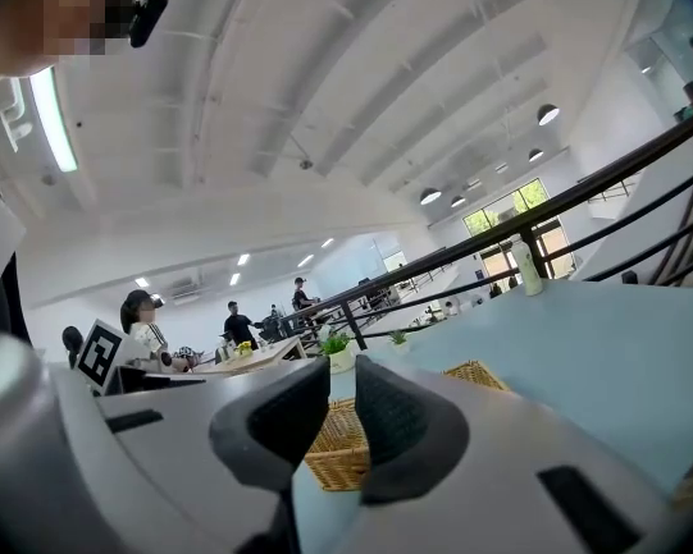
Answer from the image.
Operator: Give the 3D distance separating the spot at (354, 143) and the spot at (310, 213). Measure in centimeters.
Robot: 161 centimeters.
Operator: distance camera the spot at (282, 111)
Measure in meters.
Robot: 2.12 meters.
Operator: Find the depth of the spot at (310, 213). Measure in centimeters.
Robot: 368 centimeters.
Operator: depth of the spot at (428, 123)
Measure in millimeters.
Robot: 3295 millimeters.
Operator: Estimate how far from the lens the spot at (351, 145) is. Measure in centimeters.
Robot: 328 centimeters.
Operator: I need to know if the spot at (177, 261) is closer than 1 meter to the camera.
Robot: No.
